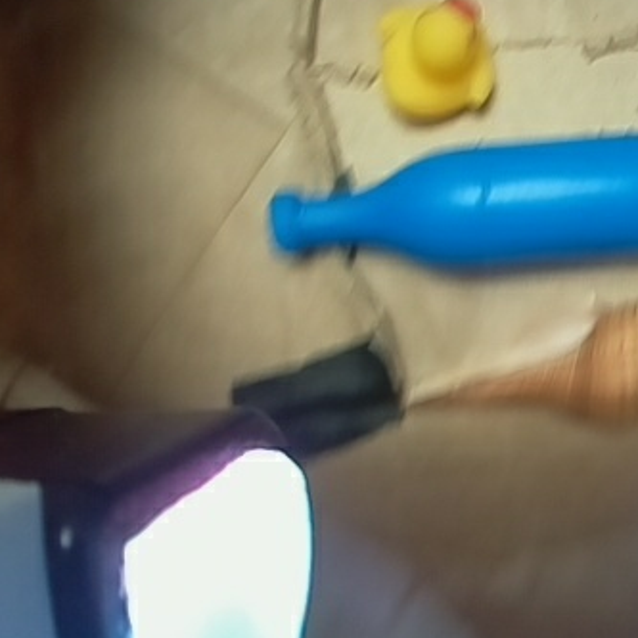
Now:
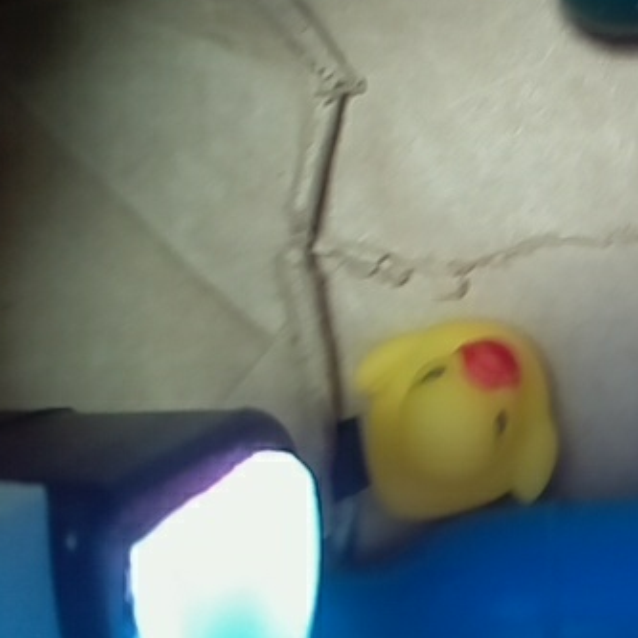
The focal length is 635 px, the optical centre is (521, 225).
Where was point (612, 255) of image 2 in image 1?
[499, 53]
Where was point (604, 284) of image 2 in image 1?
[496, 70]
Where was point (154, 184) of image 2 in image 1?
[195, 40]
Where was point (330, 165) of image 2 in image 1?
[318, 16]
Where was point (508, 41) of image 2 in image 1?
out of view
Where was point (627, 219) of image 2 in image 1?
[506, 31]
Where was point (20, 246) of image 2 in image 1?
[91, 93]
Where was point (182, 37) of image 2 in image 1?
out of view
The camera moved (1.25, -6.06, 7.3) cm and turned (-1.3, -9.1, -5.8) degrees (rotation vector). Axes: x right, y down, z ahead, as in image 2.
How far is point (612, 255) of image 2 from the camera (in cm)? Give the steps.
Match in image 1: (499, 53)
Lens distortion: small
Corrected for the turn = (499, 53) rotated by (1.3, 9.1, 5.8) degrees = (619, 40)
Shift in y = 40 − 255 = -215 px
Pixels from centre = 40 − 225 = -185 px
Depth = (focal length × move down − pixels from centre × move ahead) / shift = (635 × (-6.06) − (-185) × 7.3) / (-215) = (-3848.1 − (-1350.5)) / (-215) = -2497.6 / (-215) = 11.6 cm
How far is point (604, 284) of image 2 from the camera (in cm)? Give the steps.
Match in image 1: (496, 70)
Lens distortion: small
Corrected for the turn = (496, 70) rotated by (1.3, 9.1, 5.8) degrees = (614, 57)
Shift in y = 57 − 284 = -227 px
Pixels from centre = 57 − 225 = -168 px
Depth = (focal length × move down − pixels from centre × move ahead) / shift = (635 × (-6.06) − (-168) × 7.3) / (-227) = (-3848.1 − (-1226.4)) / (-227) = -2621.7 / (-227) = 11.5 cm
